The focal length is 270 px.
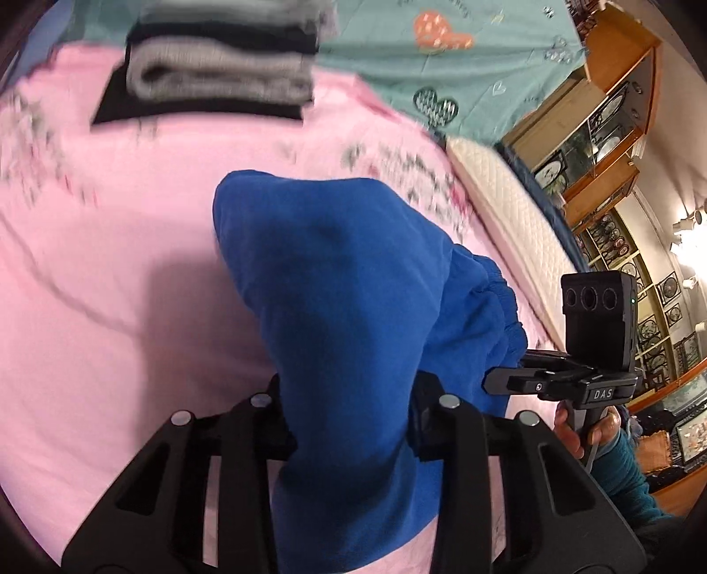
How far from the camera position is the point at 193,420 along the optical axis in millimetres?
67

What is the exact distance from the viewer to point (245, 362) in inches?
6.75

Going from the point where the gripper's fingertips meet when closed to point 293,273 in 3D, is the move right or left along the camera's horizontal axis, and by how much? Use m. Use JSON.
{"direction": "left", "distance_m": 0.019}

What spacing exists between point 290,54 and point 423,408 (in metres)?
0.35

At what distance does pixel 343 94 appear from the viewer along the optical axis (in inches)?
16.10

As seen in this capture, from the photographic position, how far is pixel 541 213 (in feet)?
1.79

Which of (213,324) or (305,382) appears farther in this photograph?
(213,324)

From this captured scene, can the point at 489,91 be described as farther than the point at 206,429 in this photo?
Yes

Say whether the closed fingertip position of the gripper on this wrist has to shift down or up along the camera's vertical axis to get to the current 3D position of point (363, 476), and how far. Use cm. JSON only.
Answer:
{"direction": "down", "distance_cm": 2.4}

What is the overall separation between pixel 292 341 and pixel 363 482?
50mm

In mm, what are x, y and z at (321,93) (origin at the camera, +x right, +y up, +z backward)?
(-53, 310, -370)

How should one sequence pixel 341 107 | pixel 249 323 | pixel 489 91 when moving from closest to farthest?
pixel 249 323 < pixel 341 107 < pixel 489 91

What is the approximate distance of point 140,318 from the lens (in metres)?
0.14

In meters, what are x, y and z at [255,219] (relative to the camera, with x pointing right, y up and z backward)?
(-0.037, 0.023, -0.096)

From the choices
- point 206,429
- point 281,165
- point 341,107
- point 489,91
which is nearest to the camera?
point 206,429

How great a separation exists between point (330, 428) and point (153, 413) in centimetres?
13.1

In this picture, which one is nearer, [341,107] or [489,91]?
[341,107]

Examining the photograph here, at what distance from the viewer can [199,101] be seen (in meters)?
0.21

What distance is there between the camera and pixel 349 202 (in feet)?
0.32

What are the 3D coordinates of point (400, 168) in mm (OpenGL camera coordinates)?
(80, 193, -432)

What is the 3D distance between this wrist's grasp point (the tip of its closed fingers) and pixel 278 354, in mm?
55

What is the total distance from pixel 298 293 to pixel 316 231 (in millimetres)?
23

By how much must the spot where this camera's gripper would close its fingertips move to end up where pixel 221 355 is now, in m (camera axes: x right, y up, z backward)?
(-0.089, -0.015, -0.034)

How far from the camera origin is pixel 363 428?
0.07 m

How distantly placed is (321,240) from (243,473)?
75 millimetres

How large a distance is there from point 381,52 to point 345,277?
0.56 meters

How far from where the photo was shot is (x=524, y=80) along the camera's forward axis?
518mm
